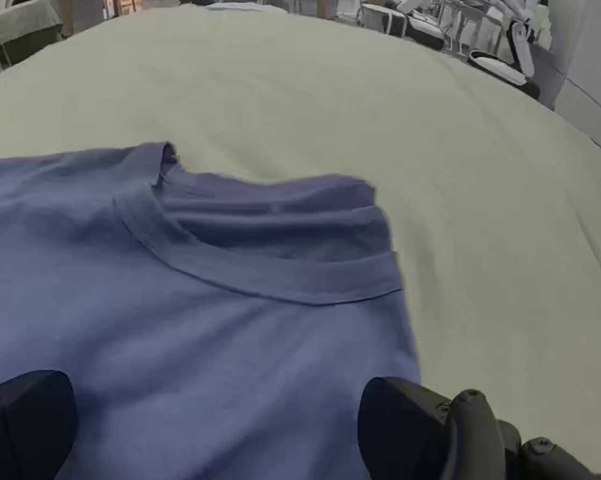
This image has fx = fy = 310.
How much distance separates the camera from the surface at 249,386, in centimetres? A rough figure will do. 12 centimetres
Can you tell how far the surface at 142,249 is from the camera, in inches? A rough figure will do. 6 inches
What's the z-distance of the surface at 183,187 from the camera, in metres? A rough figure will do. 0.15 metres
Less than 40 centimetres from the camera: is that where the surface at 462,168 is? yes
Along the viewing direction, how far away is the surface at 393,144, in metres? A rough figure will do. 0.25 metres
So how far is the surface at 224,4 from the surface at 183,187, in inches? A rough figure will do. 44 inches
